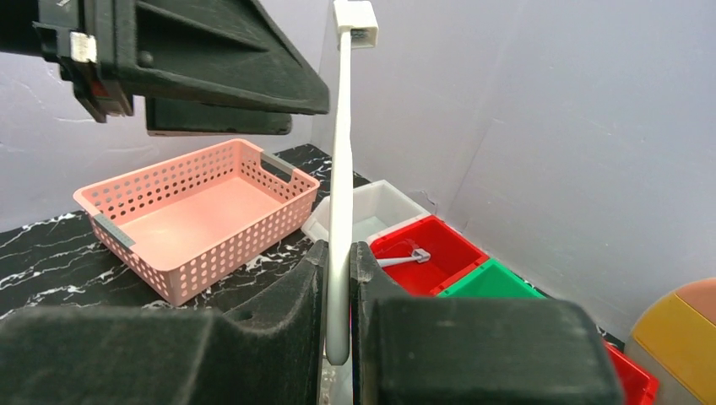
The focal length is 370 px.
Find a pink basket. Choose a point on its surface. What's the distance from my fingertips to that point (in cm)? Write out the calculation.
Where the fingertips would meet: at (339, 249), depth: about 14.9 cm
Pink basket: at (187, 215), depth: about 61.0 cm
Ahead = object depth - fingertip depth = 61.0 - 14.9 = 46.1 cm
Right of the fingertips: about -27.8 cm
Down from the fingertips: about -0.2 cm
Total distance = sqrt(ahead^2 + right^2 + down^2) = sqrt(46.1^2 + (-27.8)^2 + (-0.2)^2) = 53.8 cm
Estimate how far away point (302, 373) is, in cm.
7.8
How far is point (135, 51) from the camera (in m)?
0.113
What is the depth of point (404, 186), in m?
0.788
